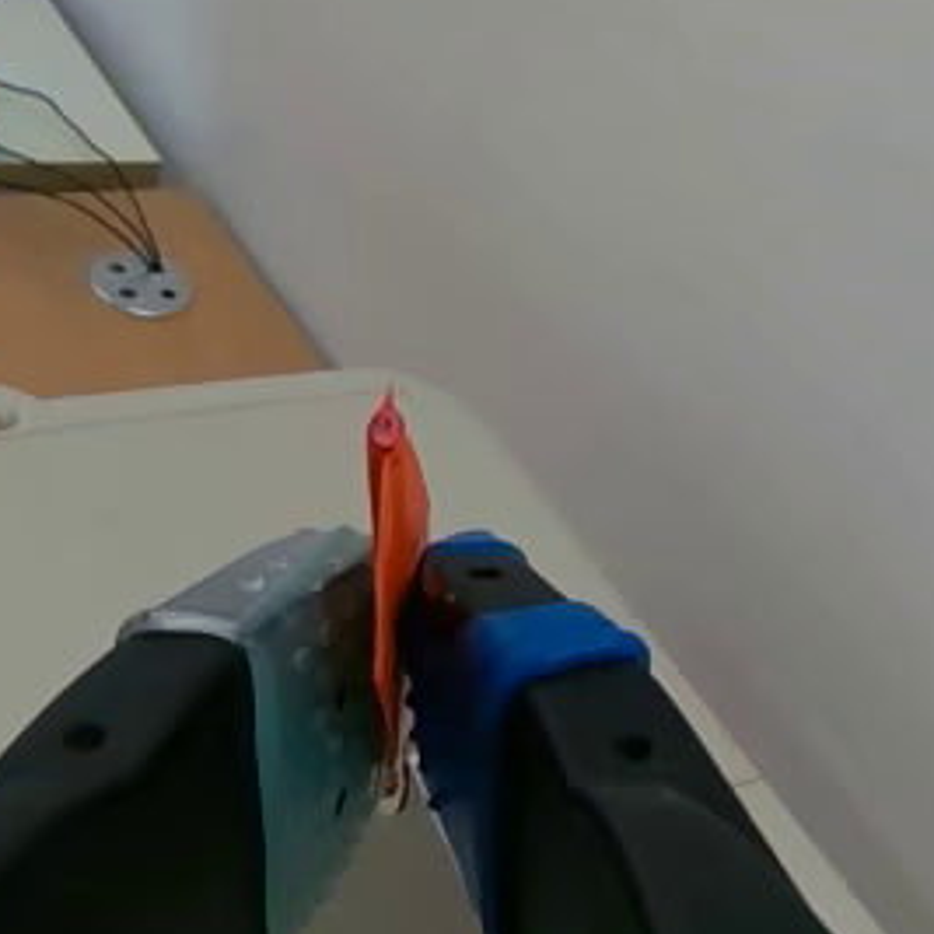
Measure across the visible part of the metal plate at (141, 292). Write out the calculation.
Real size ≈ 7.5 cm
Edges: (89, 270), (189, 303)
Apparent size = √((189 − 89)² + (303 − 270)²) = 105 px
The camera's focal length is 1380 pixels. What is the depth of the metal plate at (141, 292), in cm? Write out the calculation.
Distance from the camera = focal length × real size / apparent size = 1380 × 7.5 / 105 = 98.6 cm
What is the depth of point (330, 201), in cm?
97.7
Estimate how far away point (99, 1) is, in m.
1.19
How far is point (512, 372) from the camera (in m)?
0.86
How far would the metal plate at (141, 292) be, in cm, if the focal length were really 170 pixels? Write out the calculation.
Distance from the camera = focal length × real size / apparent size = 170 × 7.5 / 105 = 12.1 cm
